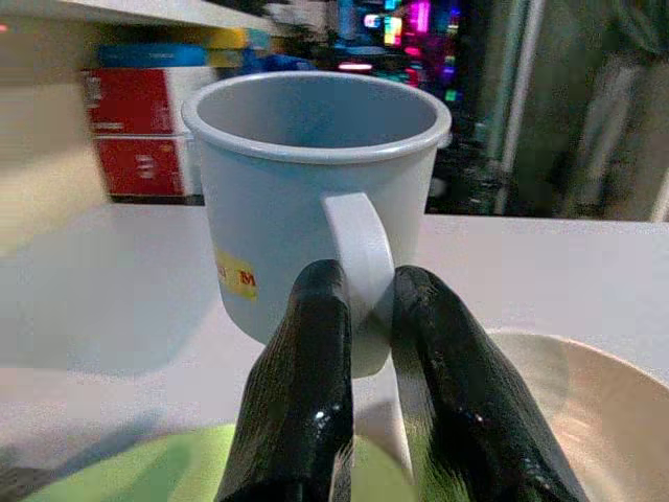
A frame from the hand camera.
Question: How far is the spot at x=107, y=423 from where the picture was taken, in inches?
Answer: approximately 11.0 inches

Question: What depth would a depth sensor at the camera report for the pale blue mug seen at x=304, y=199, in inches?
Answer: approximately 4.3 inches

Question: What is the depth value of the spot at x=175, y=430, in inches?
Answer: approximately 10.6 inches

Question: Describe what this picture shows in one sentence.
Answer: A gripper with two black fingers holds a pale mug by its handle above a white table, with a green round object and a cream dish nearby and red boxes in the background.

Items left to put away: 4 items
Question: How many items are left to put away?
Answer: There are 4 items left to put away.

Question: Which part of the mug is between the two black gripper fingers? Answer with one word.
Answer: Handle

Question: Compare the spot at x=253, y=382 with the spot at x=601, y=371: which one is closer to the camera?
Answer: the spot at x=253, y=382

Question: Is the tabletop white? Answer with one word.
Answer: Yes

